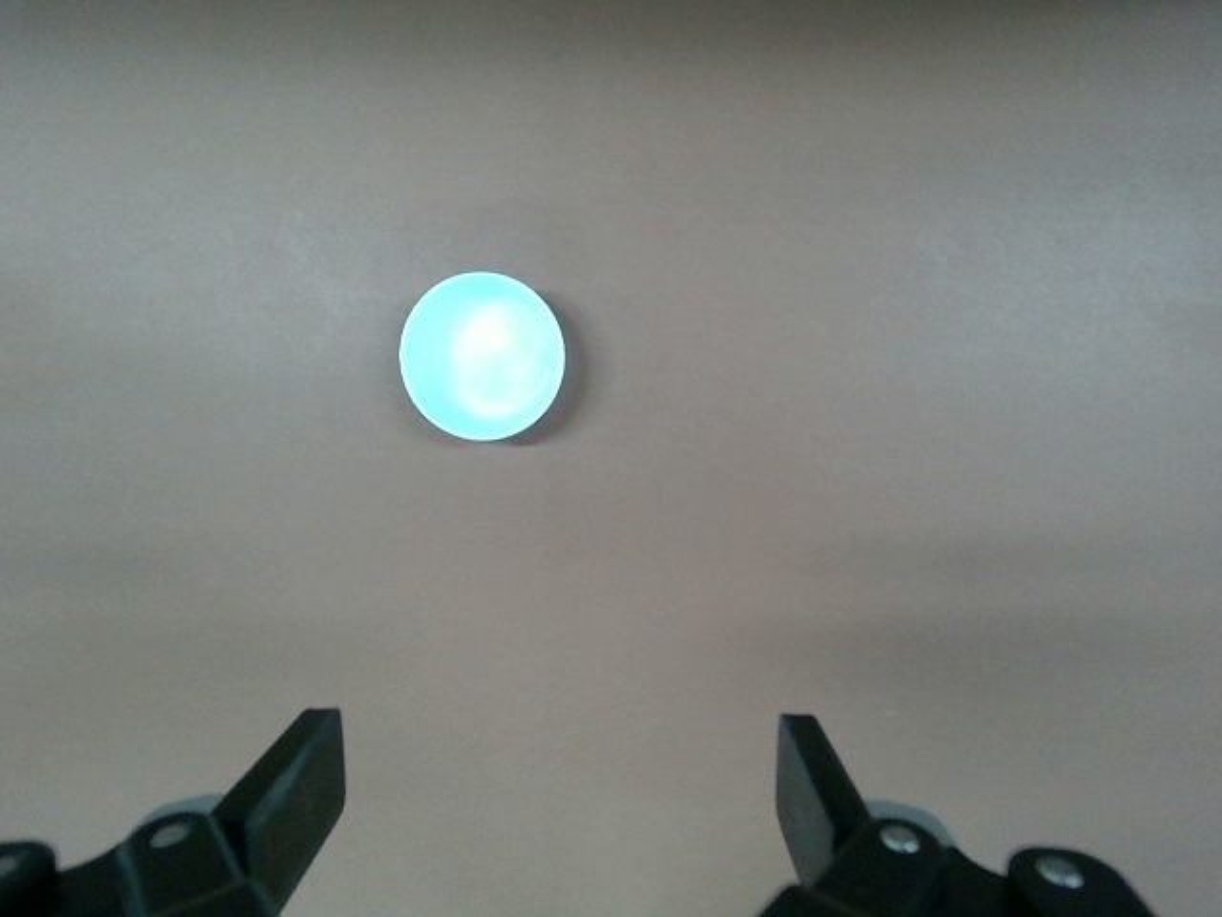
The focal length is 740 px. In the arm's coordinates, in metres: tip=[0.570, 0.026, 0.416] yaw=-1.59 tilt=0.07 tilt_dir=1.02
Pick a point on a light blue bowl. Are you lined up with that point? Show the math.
Light blue bowl: at (482, 348)
Going straight down, the gripper lands at: (627, 493)
Offset right in the image: about -0.109 m
Offset up in the image: about 0.113 m
Image right, in the arm's axes = (cos(yaw), sin(yaw)) = (cos(-1.59), sin(-1.59)) = (-0.019, -1.000)
Image up, in the arm's axes = (-sin(yaw), cos(yaw)) = (1.000, -0.019)
Move = offset right * image right + offset up * image up = -0.109 * (-0.019, -1.000) + 0.113 * (1.000, -0.019) = (0.115, 0.107) m
Goal = tip + move = (0.570, 0.026) + (0.115, 0.107) = (0.685, 0.133) m
Length of the move = sqrt(0.115^2 + 0.107^2) = 0.157 m
Lined up (within 0.02 m)? 0.157 >= 0.02, so no
